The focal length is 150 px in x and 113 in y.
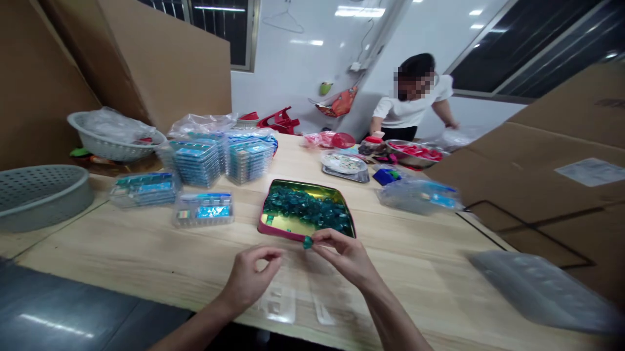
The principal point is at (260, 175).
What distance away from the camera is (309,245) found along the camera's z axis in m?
0.291

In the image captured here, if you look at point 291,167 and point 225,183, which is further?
point 291,167

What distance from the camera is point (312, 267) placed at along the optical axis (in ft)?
1.130

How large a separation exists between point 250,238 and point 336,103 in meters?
1.806

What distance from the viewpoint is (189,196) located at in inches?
16.76

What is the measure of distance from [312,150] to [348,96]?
1095 millimetres

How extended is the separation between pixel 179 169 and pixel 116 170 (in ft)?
0.743

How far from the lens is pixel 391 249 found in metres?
0.411

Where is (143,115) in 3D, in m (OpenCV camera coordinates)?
(-0.453, -0.311, 0.592)

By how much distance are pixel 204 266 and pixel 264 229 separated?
16.6 centimetres

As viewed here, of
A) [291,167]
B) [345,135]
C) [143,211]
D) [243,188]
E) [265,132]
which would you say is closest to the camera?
[143,211]

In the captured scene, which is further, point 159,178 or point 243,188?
point 243,188

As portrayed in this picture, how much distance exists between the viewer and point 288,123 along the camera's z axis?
1649 mm

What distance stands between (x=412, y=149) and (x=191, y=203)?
1372mm

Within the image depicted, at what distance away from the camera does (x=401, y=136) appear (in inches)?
60.55

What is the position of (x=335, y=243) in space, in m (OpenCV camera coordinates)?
(0.143, 0.171, 0.288)

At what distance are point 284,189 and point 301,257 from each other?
258 mm

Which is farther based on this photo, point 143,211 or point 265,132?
point 265,132

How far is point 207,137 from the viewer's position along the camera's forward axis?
551mm

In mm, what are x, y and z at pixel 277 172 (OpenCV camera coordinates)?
(74, -16, 666)

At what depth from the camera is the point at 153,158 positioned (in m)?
0.564

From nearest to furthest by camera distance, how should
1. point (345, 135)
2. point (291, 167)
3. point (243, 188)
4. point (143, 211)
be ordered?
point (143, 211) → point (243, 188) → point (291, 167) → point (345, 135)

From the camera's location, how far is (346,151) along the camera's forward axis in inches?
35.48
